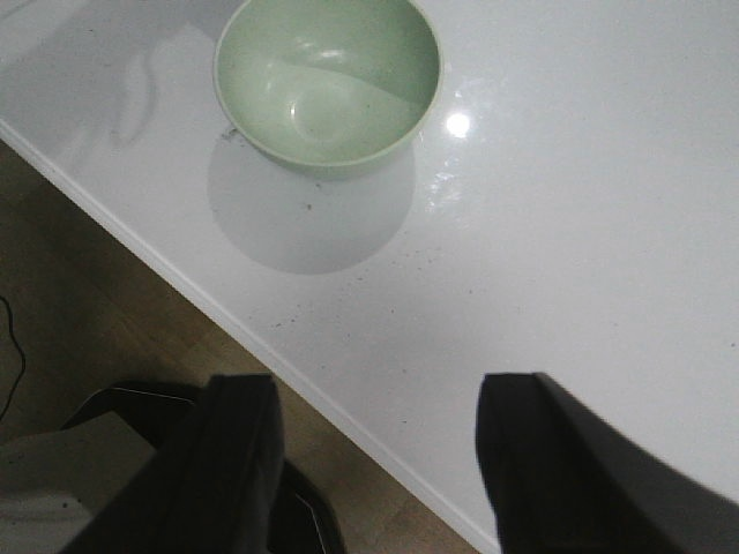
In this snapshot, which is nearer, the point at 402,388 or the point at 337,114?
the point at 402,388

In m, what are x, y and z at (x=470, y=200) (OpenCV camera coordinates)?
(0.069, -0.042, 0.374)

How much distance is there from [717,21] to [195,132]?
38.7 cm

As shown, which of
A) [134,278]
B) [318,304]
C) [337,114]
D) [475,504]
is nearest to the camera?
[475,504]

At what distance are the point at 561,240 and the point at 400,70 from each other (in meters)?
0.154

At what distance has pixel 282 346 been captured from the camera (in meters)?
0.343

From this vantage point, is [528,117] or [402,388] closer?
[402,388]

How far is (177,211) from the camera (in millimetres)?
369

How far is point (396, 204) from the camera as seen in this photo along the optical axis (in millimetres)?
372

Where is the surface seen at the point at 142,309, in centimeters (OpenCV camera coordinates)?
(-42.6, 8.8, 109.3)

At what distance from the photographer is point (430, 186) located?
1.235 ft

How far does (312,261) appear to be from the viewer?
359 mm

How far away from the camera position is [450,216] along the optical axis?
0.370 m

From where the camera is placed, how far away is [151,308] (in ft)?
3.586

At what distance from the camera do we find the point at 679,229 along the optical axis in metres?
0.370

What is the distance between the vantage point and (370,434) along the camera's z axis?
328 millimetres

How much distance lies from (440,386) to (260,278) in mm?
128

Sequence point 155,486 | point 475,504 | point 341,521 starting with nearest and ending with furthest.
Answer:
point 155,486 < point 475,504 < point 341,521

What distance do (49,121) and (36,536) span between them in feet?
1.384

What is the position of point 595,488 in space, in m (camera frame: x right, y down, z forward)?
(0.032, 0.032, 0.081)

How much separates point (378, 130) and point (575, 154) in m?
0.134

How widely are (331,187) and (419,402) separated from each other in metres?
0.148

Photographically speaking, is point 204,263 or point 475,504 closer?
point 475,504
